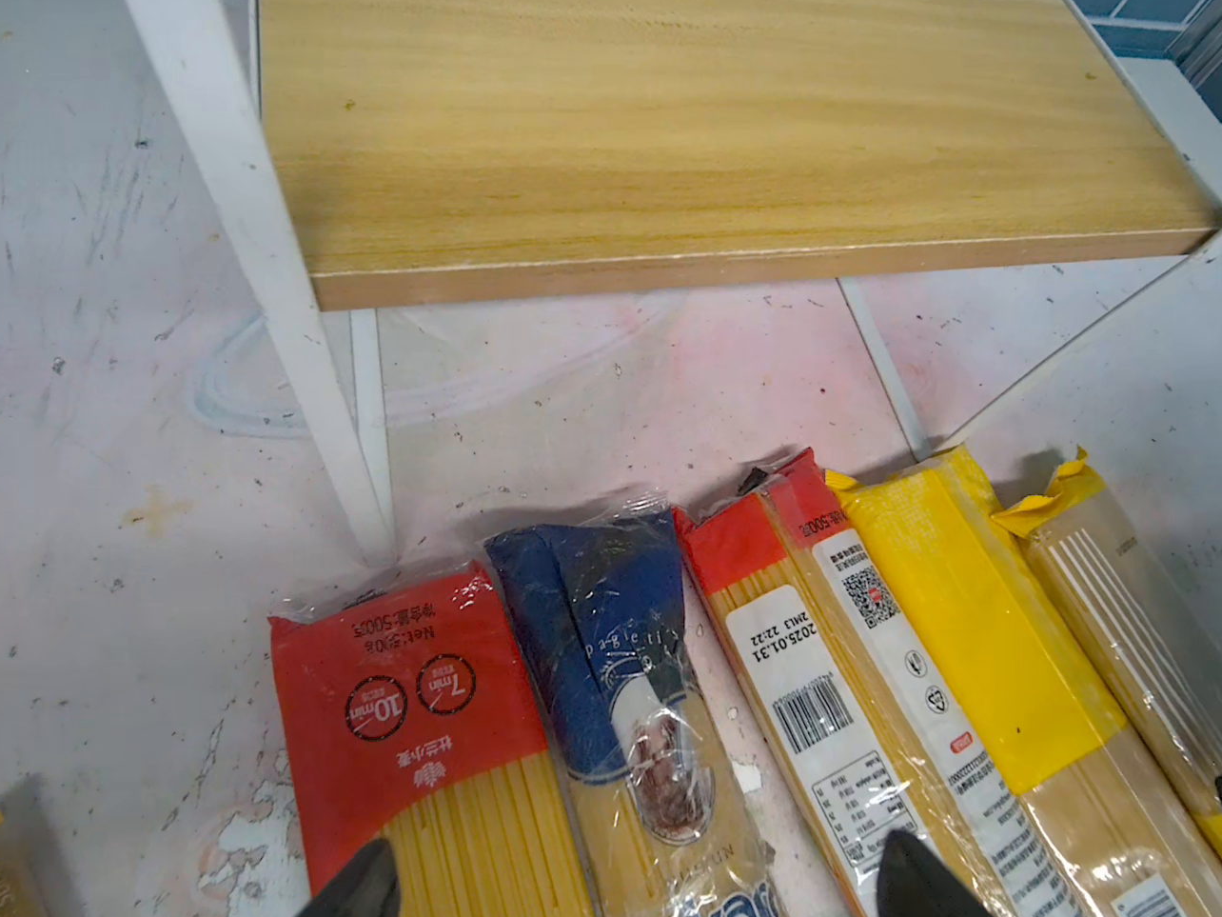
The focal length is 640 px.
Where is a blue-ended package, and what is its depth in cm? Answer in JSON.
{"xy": [592, 584], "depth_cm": 25.3}
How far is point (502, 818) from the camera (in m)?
0.225
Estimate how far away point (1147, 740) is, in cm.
28.1
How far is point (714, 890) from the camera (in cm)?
22.3
